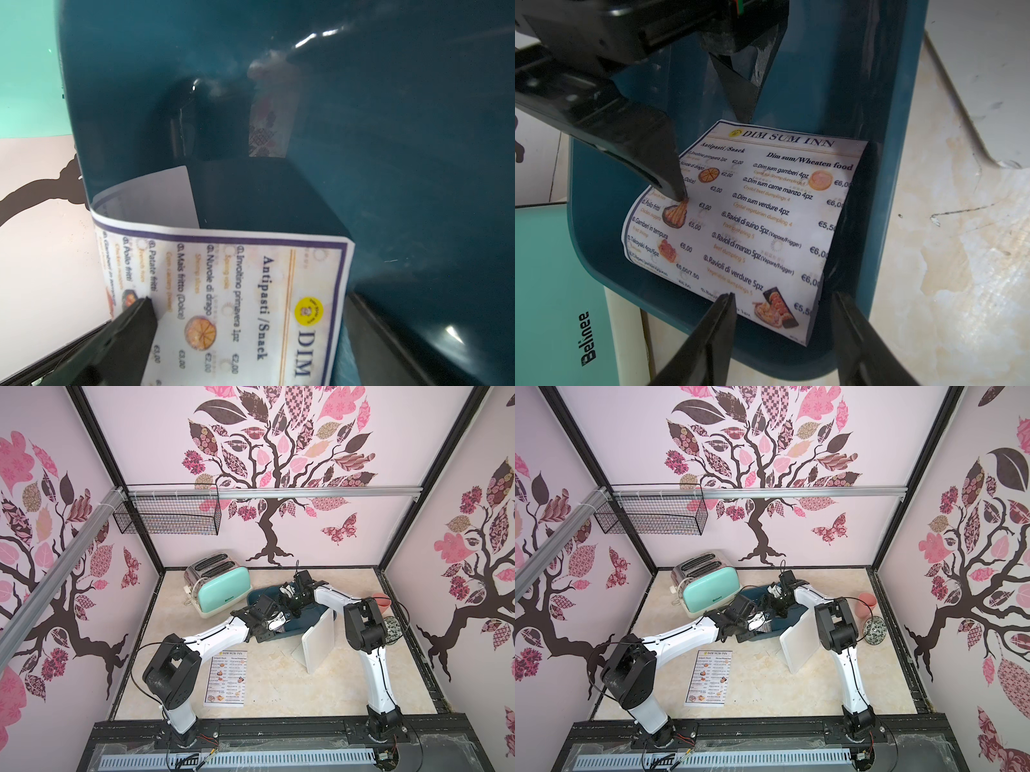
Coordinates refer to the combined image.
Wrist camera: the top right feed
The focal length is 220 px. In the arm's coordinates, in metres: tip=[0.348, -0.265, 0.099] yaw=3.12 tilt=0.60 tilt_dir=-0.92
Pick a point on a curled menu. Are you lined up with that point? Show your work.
Curled menu: at (752, 214)
Where the gripper would land, going straight down: (788, 297)
Offset right in the image ≈ -0.027 m
Offset up in the image ≈ 0.034 m
Image right, in the arm's axes = (cos(yaw), sin(yaw)) = (cos(3.12), sin(3.12)) = (-1.000, 0.022)
Image up, in the arm's axes = (-sin(yaw), cos(yaw)) = (-0.022, -1.000)
Move = offset right × image right + offset up × image up = -0.027 × (-1.000, 0.022) + 0.034 × (-0.022, -1.000) = (0.026, -0.035) m
Target = tip + move = (0.348, -0.265) + (0.026, -0.035) = (0.374, -0.300) m
Length of the move = √(0.026² + (-0.035)²) = 0.044 m
Lined up (within 0.02 m)? 0.044 ≥ 0.02, so no
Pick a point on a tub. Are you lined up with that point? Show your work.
Tub: at (603, 206)
Where the gripper would land, going straight down: (788, 297)
Offset right in the image ≈ -0.192 m
Offset up in the image ≈ 0.031 m
Image right, in the arm's axes = (cos(yaw), sin(yaw)) = (cos(3.12), sin(3.12)) = (-1.000, 0.022)
Image up, in the arm's axes = (-sin(yaw), cos(yaw)) = (-0.022, -1.000)
Move = offset right × image right + offset up × image up = -0.192 × (-1.000, 0.022) + 0.031 × (-0.022, -1.000) = (0.191, -0.035) m
Target = tip + move = (0.348, -0.265) + (0.191, -0.035) = (0.539, -0.300) m
Length of the move = √(0.191² + (-0.035)²) = 0.194 m
Lined up (within 0.02 m)? 0.194 ≥ 0.02, so no
